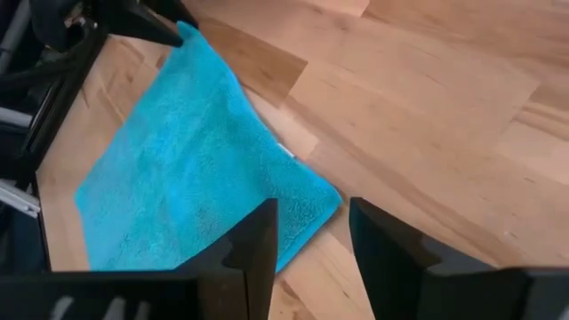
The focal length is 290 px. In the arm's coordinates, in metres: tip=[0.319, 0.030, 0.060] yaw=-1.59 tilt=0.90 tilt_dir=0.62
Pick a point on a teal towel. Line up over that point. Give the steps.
Teal towel: at (194, 164)
Spot straight below the gripper: (383, 226)
Offset right in the image: about -0.172 m
Offset up in the image: about 0.068 m
Image right, in the arm's axes = (cos(yaw), sin(yaw)) = (cos(-1.59), sin(-1.59)) = (-0.019, -1.000)
Image up, in the arm's axes = (-sin(yaw), cos(yaw)) = (1.000, -0.019)
Move = offset right * image right + offset up * image up = -0.172 * (-0.019, -1.000) + 0.068 * (1.000, -0.019) = (0.071, 0.171) m
New position = tip + move = (0.319, 0.030) + (0.071, 0.171) = (0.390, 0.201) m
Length of the move = sqrt(0.071^2 + 0.171^2) = 0.185 m
Lined up before moving (within 0.02 m)? 0.185 >= 0.02, so no
